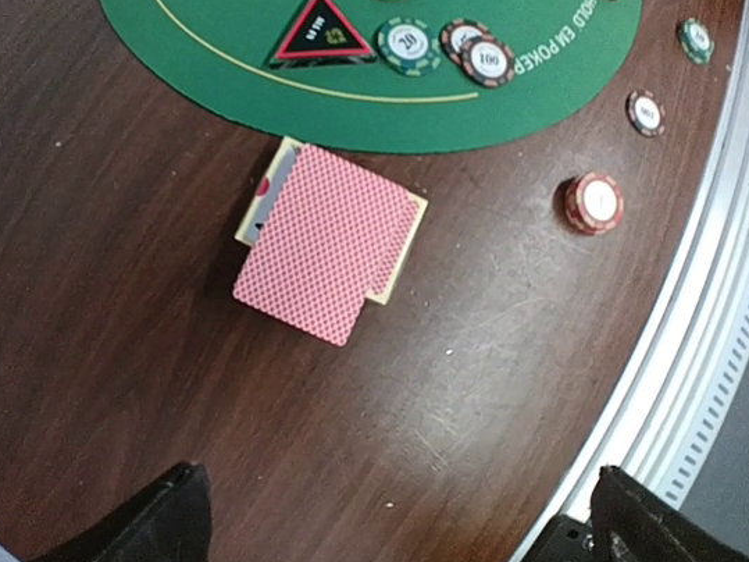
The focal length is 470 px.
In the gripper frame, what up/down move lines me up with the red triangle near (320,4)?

12.4 cm up

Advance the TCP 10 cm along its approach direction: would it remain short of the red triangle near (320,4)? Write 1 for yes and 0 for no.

1

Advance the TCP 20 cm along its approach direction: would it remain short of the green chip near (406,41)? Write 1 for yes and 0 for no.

1

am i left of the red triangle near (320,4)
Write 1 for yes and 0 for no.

0

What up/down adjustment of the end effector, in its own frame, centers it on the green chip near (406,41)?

9.8 cm up

